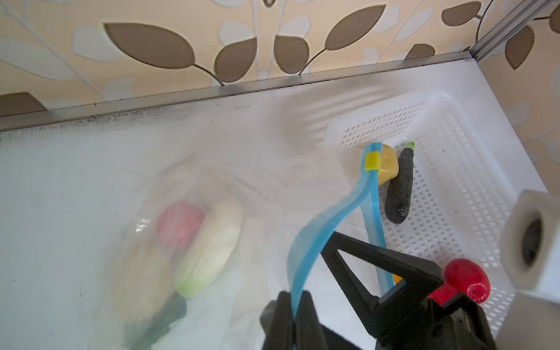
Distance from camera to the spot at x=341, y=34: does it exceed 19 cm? Yes.
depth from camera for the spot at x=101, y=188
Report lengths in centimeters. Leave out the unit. 35.9
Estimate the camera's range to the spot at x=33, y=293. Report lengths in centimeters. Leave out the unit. 31.3
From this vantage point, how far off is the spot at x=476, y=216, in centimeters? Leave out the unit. 37.8
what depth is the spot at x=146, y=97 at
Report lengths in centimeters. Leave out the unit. 42.3
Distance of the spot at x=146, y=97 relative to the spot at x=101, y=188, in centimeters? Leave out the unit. 16.3
